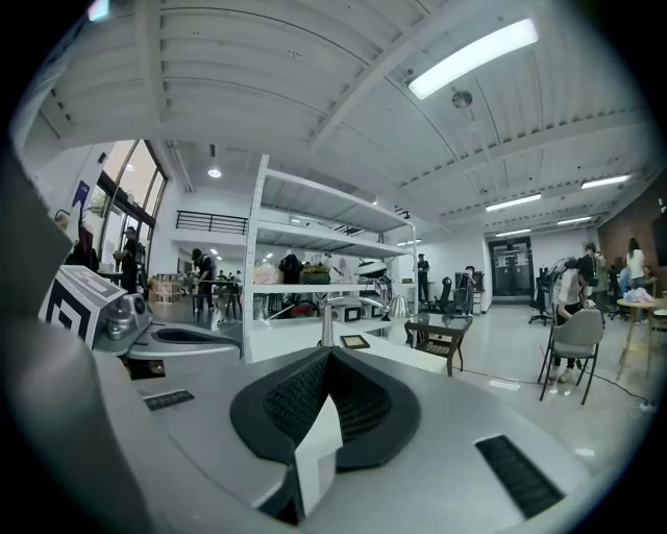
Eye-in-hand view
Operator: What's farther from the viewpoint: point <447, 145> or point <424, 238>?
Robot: point <424, 238>
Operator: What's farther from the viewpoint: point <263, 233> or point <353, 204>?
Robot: point <353, 204>
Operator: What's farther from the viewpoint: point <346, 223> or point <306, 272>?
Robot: point <346, 223>
